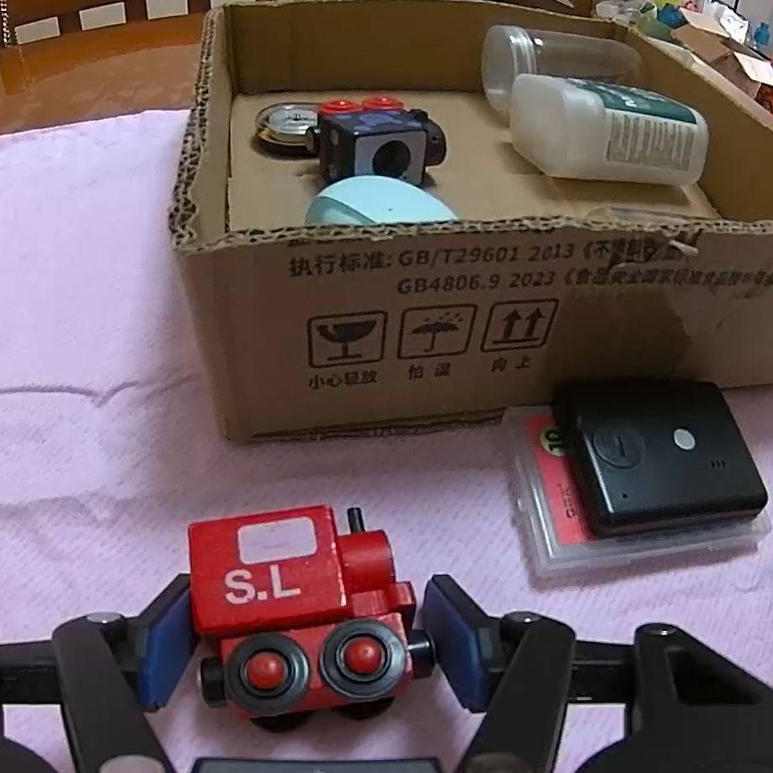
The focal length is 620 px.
1. Suppose the white bottle near column 607, row 130 gets packed so it sits right over the red toy train. In the photo, does the white bottle near column 607, row 130 move left or right?
Left
2. Rotate this picture by 180°. Which side is the white bottle near column 607, row 130 on relative to the red toy train, right or left?
Left
3. Should a person facing the camera turn left to look at the cardboard box near column 532, row 323?
Yes
4. In a nearest-first ordering of the black cube toy and the red toy train by distance from the camera, would placing the red toy train second be correct or wrong?
Wrong
5. If the camera may only move in a straight line, which of the red toy train or the white bottle near column 607, row 130 is the longer trip to bump?
The white bottle
